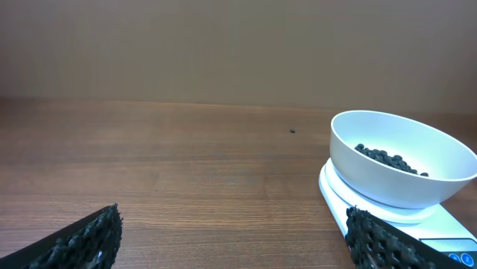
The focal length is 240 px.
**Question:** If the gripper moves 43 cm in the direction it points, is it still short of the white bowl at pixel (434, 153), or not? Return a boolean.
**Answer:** False

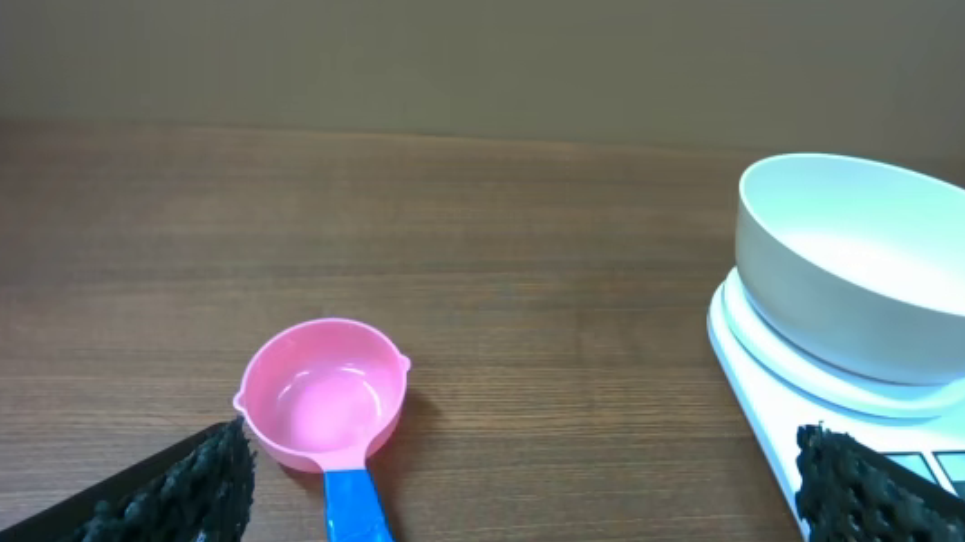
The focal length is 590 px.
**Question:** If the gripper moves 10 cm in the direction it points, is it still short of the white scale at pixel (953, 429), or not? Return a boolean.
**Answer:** True

